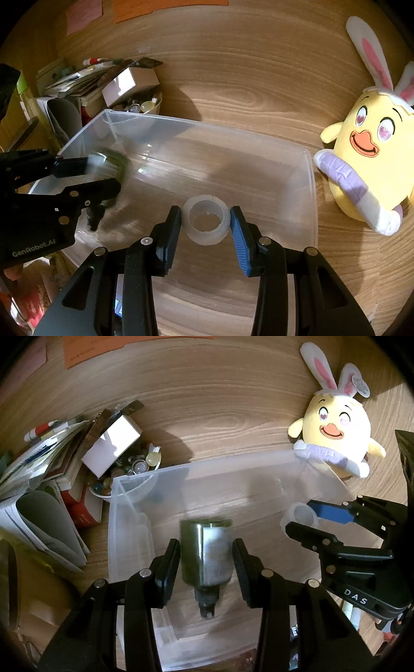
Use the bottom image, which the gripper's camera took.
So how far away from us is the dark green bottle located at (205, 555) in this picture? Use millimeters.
96
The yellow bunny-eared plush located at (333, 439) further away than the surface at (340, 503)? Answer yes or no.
Yes.
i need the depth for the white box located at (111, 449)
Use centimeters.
14.7
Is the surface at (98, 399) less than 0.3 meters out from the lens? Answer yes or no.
Yes.
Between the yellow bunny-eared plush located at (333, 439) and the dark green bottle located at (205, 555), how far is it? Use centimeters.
28.0
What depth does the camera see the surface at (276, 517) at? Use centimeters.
20.4
